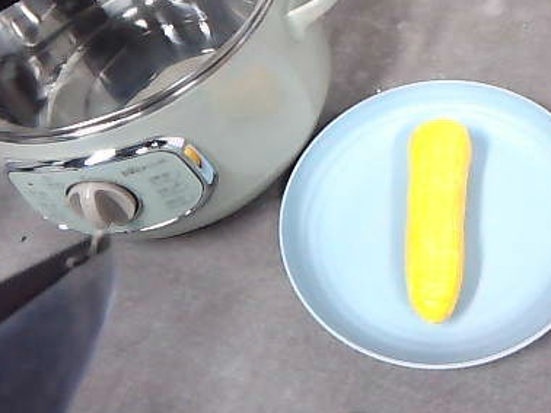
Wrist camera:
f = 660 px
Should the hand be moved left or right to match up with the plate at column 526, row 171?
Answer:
Right
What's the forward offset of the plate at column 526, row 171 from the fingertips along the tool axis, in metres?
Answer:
0.273 metres
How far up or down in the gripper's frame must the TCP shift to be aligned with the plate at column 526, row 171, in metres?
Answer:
Down 0.112 metres
